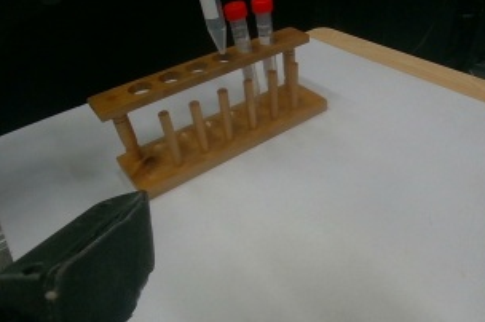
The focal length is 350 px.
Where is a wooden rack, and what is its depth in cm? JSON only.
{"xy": [161, 163], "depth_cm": 34.8}
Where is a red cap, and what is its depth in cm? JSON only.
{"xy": [235, 13], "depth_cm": 33.4}
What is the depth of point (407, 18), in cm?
144.8
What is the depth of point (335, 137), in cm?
39.1
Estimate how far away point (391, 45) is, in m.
1.535
